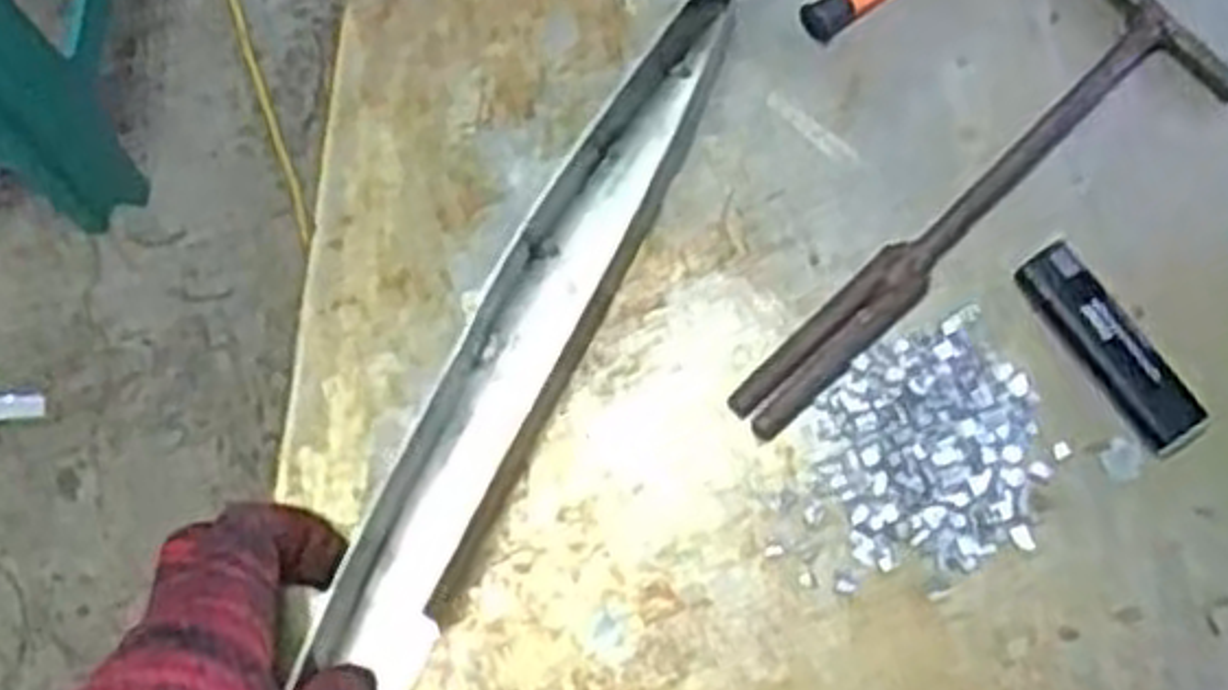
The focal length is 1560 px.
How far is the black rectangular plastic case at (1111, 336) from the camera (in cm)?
55.0
